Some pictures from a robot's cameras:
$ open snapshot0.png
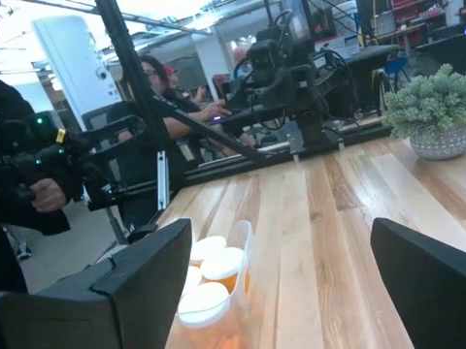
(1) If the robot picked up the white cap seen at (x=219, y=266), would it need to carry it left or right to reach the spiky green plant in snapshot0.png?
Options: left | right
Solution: right
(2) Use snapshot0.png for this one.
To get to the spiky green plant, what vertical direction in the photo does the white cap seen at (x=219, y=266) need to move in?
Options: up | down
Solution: up
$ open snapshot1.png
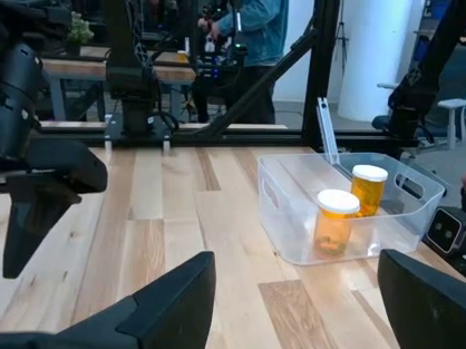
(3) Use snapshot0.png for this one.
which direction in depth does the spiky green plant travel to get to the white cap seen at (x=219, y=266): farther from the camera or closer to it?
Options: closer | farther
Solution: closer
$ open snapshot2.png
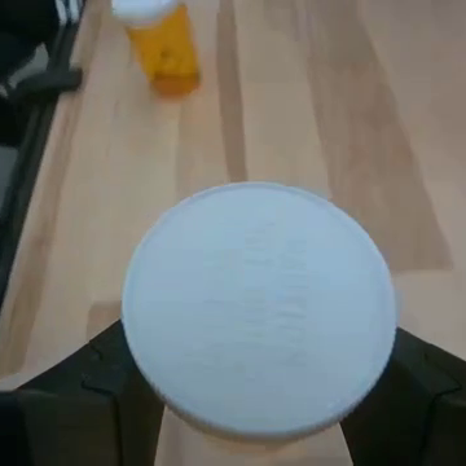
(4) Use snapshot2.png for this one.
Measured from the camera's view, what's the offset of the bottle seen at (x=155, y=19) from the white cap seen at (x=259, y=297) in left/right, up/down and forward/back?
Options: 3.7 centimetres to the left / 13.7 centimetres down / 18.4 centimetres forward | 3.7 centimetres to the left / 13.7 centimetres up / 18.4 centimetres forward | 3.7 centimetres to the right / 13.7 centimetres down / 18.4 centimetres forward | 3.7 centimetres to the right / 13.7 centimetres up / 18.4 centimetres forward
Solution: 3.7 centimetres to the left / 13.7 centimetres up / 18.4 centimetres forward
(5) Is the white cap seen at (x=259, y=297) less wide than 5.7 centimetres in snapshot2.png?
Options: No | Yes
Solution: Yes
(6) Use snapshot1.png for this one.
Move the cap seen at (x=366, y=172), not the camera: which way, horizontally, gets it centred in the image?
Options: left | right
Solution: left
